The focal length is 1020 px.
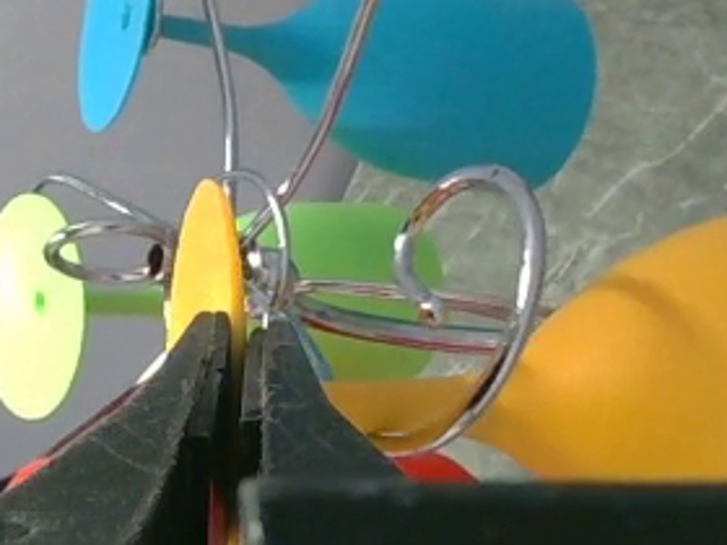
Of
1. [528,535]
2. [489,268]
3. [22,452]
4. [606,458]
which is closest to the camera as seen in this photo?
[528,535]

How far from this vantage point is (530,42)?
0.362 m

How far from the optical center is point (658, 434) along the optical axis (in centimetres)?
17.8

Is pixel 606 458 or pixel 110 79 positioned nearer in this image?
pixel 606 458

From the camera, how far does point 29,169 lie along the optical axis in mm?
690

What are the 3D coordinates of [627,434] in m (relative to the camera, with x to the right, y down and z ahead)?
(0.045, 0.027, 0.180)

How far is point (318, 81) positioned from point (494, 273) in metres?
0.323

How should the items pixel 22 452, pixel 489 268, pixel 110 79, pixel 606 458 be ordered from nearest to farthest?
pixel 606 458 < pixel 110 79 < pixel 489 268 < pixel 22 452

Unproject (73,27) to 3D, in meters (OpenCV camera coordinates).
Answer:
(-0.193, -0.164, 0.660)

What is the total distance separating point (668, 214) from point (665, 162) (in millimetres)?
29

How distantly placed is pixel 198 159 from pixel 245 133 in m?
0.040

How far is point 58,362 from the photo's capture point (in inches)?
12.76

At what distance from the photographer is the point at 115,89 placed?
31.3cm

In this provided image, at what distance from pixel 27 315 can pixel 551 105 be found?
19.7 centimetres

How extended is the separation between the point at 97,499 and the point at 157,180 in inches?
26.78

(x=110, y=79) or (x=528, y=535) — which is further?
(x=110, y=79)

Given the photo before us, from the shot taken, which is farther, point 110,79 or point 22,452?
point 22,452

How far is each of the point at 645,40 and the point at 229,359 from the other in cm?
51.1

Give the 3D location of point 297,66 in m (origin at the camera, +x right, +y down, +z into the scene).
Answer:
(-0.023, -0.070, 0.342)

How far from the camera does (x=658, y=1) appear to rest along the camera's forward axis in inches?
22.83

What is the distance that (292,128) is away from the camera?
77.8cm

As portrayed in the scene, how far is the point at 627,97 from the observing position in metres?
0.588

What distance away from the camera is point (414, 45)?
34.7cm
